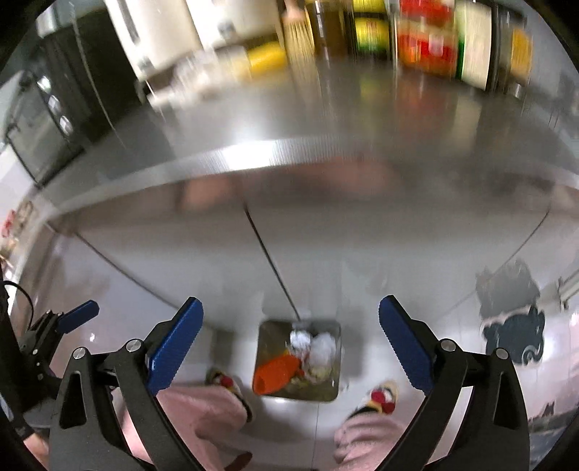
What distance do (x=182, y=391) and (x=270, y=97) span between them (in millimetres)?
705

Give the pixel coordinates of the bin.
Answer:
(335,359)

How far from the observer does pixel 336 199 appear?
0.441 feet

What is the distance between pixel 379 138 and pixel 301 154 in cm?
4.8

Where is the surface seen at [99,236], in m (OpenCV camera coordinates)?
(-0.310, -0.003, 0.267)

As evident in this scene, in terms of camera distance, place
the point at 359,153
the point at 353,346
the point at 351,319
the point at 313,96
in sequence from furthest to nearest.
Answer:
the point at 353,346 > the point at 351,319 > the point at 313,96 > the point at 359,153

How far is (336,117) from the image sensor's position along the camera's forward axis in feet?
0.44

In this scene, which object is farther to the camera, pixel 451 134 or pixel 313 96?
pixel 313 96

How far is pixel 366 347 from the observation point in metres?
0.71

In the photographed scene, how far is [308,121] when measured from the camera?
13.8 centimetres

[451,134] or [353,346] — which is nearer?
[451,134]

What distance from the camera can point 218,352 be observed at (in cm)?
79.5

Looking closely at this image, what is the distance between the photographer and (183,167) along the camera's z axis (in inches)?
5.26

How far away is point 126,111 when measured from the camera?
373 millimetres

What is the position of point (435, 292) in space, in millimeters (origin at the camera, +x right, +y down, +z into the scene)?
(255, 95, 318)

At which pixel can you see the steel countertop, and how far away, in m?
(326, 120), 0.135 m

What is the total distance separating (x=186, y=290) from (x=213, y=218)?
27.7cm

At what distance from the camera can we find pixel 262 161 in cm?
11.9

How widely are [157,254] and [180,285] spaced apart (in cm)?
12.8
